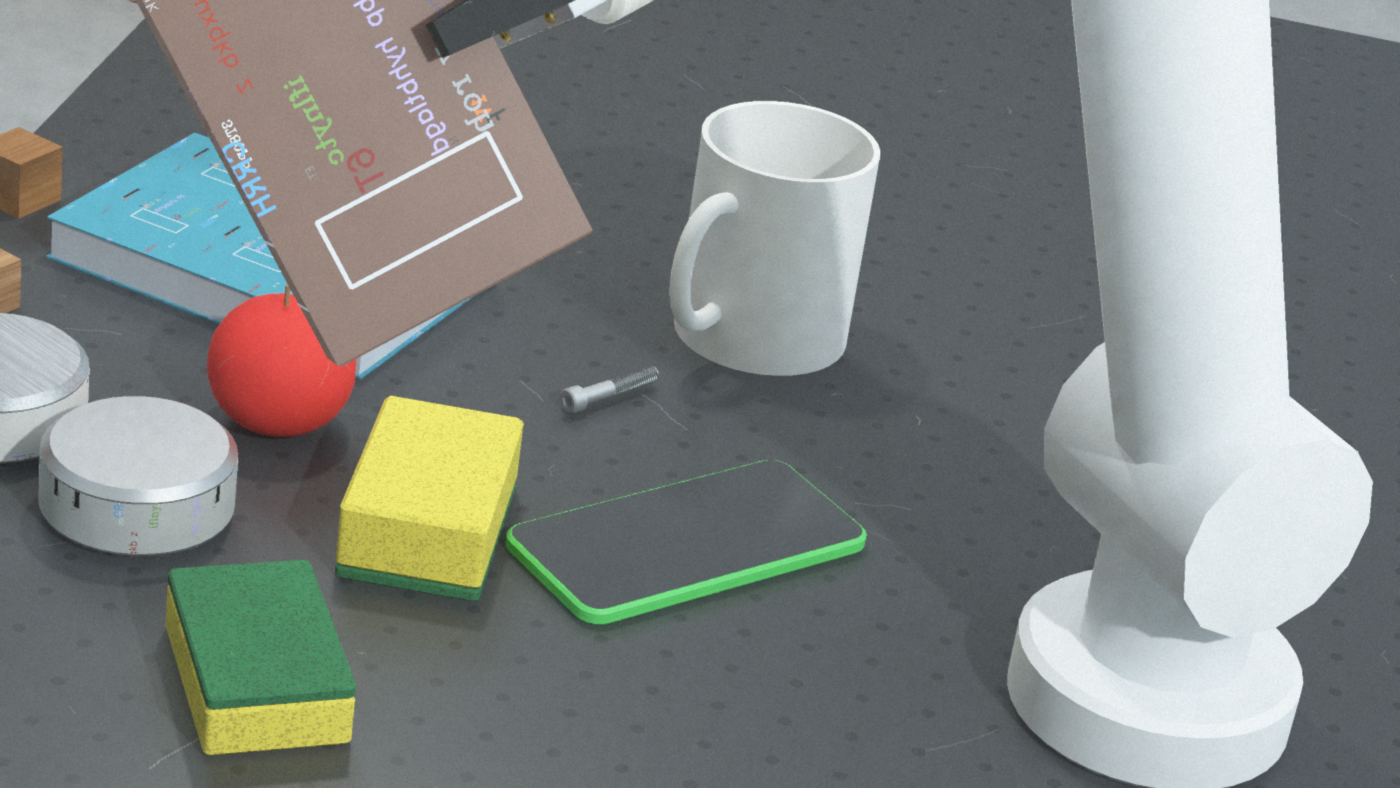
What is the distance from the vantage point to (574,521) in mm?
1390

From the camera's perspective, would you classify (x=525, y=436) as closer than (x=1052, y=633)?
No

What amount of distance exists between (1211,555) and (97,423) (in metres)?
0.487

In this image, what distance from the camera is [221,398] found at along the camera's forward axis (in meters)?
1.412

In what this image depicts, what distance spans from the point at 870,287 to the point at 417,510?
39.2 centimetres

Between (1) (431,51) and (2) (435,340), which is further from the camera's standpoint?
(2) (435,340)

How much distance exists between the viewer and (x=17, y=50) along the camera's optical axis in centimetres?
315.6

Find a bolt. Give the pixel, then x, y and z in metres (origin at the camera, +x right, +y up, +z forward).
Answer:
[605,389], at (-0.045, 0.002, 1.494)

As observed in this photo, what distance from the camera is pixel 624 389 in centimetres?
150.3

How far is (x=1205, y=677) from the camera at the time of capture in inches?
50.68

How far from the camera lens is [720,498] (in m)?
1.423

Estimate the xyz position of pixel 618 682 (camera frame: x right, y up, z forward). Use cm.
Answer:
(-3.4, -12.1, 130.2)

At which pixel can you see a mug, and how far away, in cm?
(774, 237), 150.6 cm

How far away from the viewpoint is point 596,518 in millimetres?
1394

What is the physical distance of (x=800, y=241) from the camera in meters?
1.507

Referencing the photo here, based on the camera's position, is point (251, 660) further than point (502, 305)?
No

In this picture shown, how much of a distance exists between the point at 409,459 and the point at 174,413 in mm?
108

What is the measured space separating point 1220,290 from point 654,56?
2.427 ft

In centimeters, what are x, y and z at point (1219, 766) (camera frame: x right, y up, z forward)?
(21.4, -15.4, 128.0)
